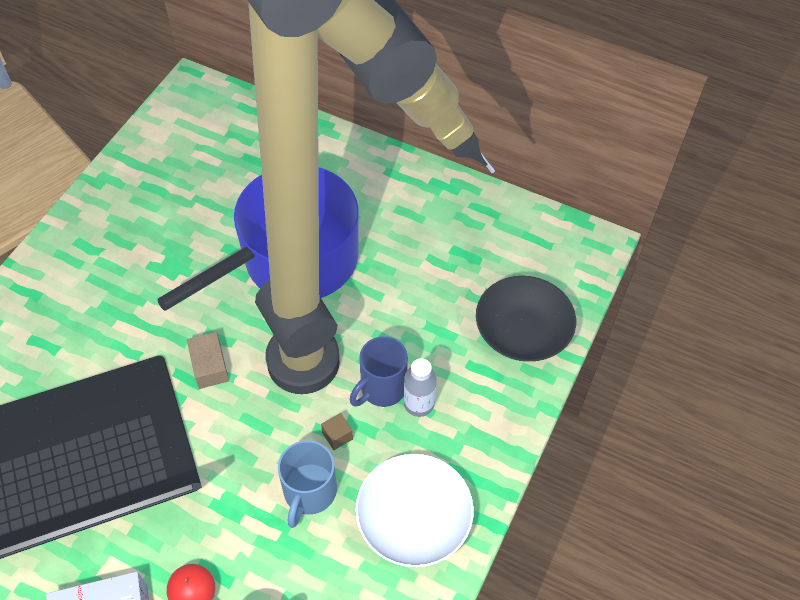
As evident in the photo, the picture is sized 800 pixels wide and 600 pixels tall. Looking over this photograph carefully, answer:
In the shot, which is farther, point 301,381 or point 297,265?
point 301,381

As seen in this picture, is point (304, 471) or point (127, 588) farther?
point (304, 471)

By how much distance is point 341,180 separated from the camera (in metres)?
1.594

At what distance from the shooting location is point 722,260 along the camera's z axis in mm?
2538

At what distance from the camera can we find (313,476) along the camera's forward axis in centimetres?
143.6

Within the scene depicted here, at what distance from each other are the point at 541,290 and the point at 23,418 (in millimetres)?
835

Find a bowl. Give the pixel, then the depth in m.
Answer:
[414, 510], 1.409 m

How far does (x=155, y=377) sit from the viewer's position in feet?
4.962

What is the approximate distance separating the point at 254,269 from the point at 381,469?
39.4 cm

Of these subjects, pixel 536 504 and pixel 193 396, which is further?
pixel 536 504

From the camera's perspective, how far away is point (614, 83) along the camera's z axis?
4.755 ft

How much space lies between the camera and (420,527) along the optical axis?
1.396 meters

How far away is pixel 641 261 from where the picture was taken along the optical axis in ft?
8.312

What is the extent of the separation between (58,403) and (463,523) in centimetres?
64.3

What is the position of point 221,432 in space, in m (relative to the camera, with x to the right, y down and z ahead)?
(-0.272, 0.202, 1.477)

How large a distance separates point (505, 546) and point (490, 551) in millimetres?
771

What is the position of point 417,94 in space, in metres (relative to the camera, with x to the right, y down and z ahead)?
(0.021, -0.242, 1.142)

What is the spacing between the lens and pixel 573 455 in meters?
2.240
